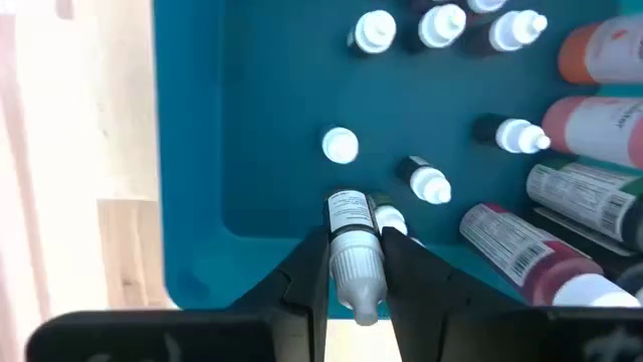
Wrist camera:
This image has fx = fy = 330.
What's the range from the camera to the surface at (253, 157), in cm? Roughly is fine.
Approx. 21 cm.

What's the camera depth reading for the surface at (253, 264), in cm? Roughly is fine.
Approx. 19 cm.

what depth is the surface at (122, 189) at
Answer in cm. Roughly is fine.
Approx. 20 cm.

